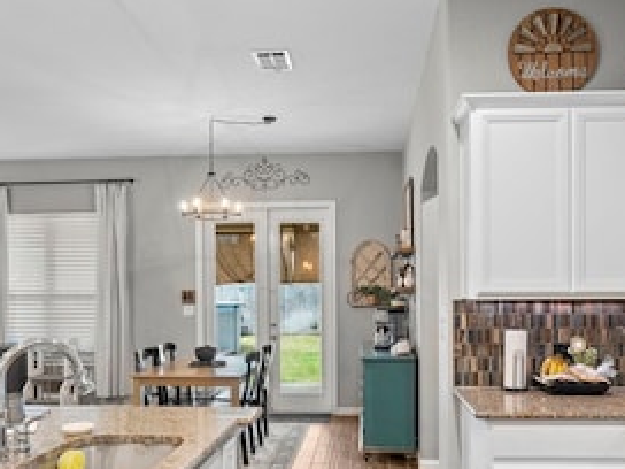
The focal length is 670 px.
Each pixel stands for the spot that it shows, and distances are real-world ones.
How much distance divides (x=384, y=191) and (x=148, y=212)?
8.96 ft

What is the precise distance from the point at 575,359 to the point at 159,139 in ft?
16.7

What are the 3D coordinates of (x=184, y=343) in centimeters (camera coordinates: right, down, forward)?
(-146, 128, 773)

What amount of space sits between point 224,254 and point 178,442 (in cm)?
561

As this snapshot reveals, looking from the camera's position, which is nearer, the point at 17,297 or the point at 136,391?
the point at 136,391

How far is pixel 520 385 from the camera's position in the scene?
3136 millimetres

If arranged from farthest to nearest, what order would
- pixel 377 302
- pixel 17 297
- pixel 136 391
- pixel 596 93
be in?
pixel 17 297, pixel 377 302, pixel 136 391, pixel 596 93

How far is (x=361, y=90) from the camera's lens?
17.8 ft

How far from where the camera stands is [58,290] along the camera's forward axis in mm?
7864

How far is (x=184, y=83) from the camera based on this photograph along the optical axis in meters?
5.28

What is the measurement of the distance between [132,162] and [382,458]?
4532mm

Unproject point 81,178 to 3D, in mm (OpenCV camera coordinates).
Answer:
(-2679, -632, 7980)

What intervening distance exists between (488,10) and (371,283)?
4182mm

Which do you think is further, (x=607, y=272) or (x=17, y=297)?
(x=17, y=297)

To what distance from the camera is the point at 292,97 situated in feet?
18.5

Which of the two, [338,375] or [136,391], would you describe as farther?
[338,375]

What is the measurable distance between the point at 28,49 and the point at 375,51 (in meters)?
2.27

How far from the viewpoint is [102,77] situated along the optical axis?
16.8 ft

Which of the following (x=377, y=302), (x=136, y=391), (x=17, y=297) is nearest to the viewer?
(x=136, y=391)

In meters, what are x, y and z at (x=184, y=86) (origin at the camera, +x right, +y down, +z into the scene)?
(-0.98, -1.13, 5.34)

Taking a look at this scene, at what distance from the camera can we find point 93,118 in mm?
6293

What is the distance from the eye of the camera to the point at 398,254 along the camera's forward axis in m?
6.74

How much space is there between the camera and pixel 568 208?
3100 mm
